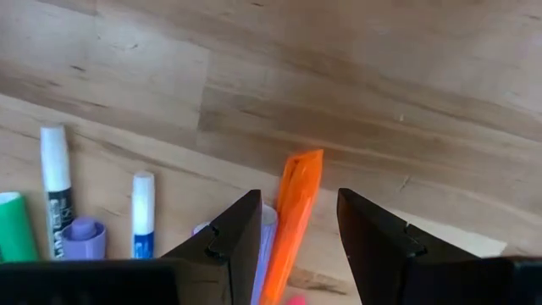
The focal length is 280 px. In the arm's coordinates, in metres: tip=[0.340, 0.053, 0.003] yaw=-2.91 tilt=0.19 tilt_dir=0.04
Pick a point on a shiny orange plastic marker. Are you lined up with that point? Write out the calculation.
Shiny orange plastic marker: pixel (300, 182)
Going straight down, the gripper lands at: (301, 193)
Error right in the picture ≈ -0.001 m
Error up in the picture ≈ 0.004 m
Picture right, in the arm's axes = (cos(yaw), sin(yaw)) = (cos(-2.91), sin(-2.91)) = (-0.973, -0.230)
Picture up, in the arm's axes = (-sin(yaw), cos(yaw)) = (0.230, -0.973)
Move = error right × picture right + error up × picture up = -0.001 × (-0.973, -0.230) + 0.004 × (0.230, -0.973) = (0.002, -0.004) m
New position = tip + move = (0.340, 0.053) + (0.002, -0.004) = (0.342, 0.049) m
Distance to move = √(0.002² + (-0.004)²) = 0.004 m
Lined up (within 0.02 m)? 0.004 < 0.02, so yes
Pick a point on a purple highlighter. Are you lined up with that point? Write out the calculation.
Purple highlighter: pixel (83, 234)
Going straight down, the gripper lands at: (301, 193)
Error right in the picture ≈ -0.104 m
Error up in the picture ≈ -0.029 m
Picture right, in the arm's axes = (cos(yaw), sin(yaw)) = (cos(-2.91), sin(-2.91)) = (-0.973, -0.230)
Picture up, in the arm's axes = (-sin(yaw), cos(yaw)) = (0.230, -0.973)
Move = error right × picture right + error up × picture up = -0.104 × (-0.973, -0.230) + (-0.029) × (0.230, -0.973) = (0.095, 0.052) m
New position = tip + move = (0.340, 0.053) + (0.095, 0.052) = (0.435, 0.105) m
Distance to move = √(0.095² + 0.052²) = 0.108 m
Lined up (within 0.02 m)? 0.108 ≥ 0.02, so no
